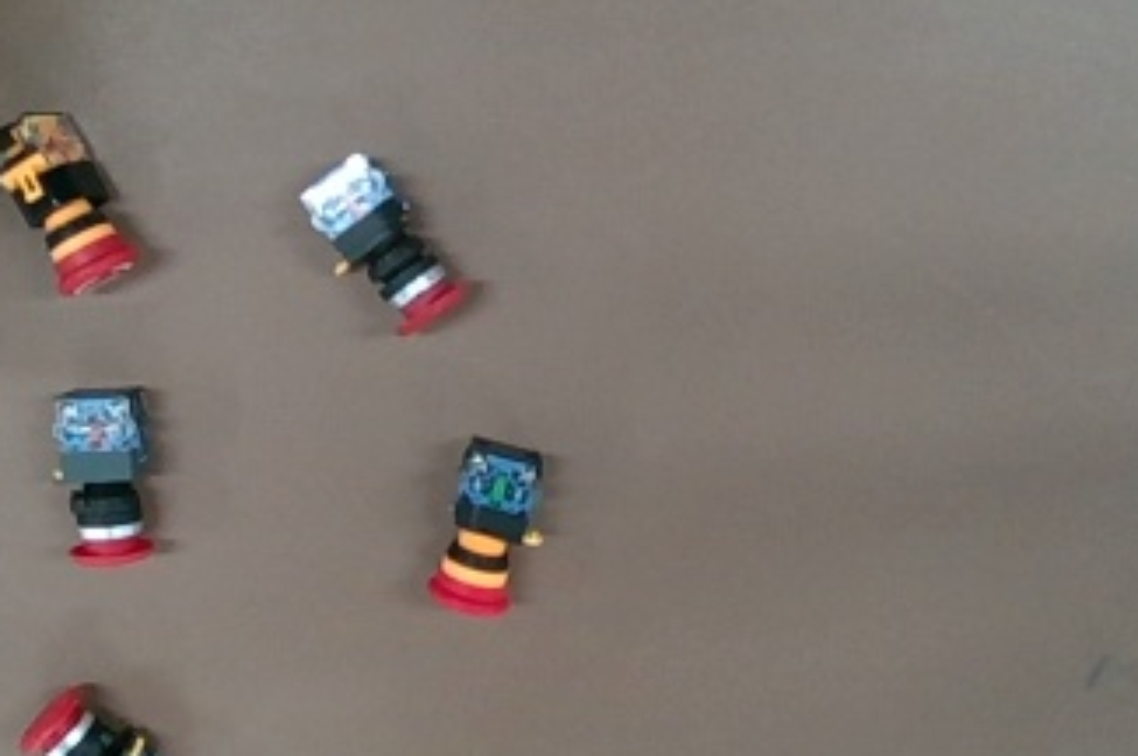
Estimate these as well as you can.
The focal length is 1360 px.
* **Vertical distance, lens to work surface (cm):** 61.1
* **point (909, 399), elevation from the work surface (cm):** 0.0
